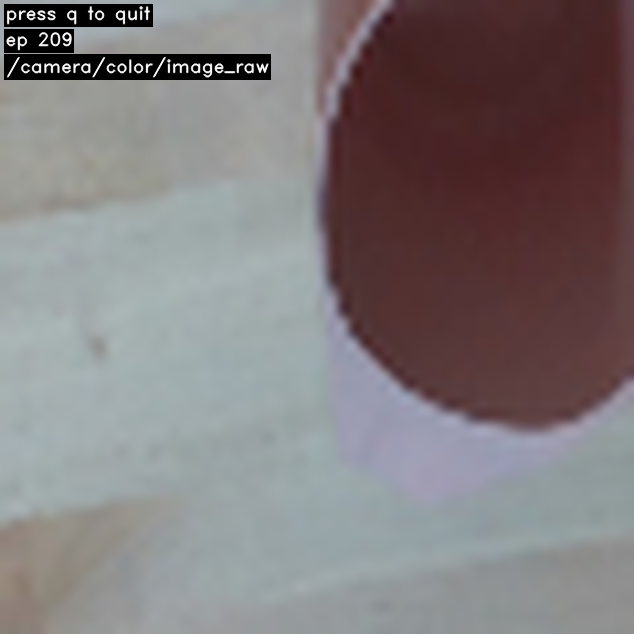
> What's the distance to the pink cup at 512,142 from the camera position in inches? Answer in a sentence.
In this image, the depth of the pink cup at 512,142 is roughly 12.6 inches.
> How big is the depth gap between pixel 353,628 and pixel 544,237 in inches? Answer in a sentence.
Taking pixel 544,237 as the reference, pixel 353,628 is farther away by 4.4 inches.
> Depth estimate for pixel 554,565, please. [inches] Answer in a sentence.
The estimated depth of pixel 554,565 from the camera is 15.2 inches.
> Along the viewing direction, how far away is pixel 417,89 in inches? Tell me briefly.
The z-distance from the camera to pixel 417,89 is 13.2 inches.
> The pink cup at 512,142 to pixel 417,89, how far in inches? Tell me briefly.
The pink cup at 512,142 and pixel 417,89 are 1.1 inches apart.
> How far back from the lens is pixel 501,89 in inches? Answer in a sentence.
The estimated depth of pixel 501,89 from the camera is 13.2 inches.
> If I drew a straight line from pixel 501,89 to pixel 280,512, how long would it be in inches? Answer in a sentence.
Measured point to point, pixel 501,89 and pixel 280,512 are 4.5 inches apart.
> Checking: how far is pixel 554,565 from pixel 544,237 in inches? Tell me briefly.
Straight-line distance, pixel 554,565 to pixel 544,237: 4.8 inches.
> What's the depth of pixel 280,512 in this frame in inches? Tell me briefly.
Along the camera's viewing axis, pixel 280,512 is 15.0 inches out.
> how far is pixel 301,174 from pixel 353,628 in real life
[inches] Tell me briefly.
As the crow flies, pixel 353,628 to pixel 301,174 is 4.5 inches.
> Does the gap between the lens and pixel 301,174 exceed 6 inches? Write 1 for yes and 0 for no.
1
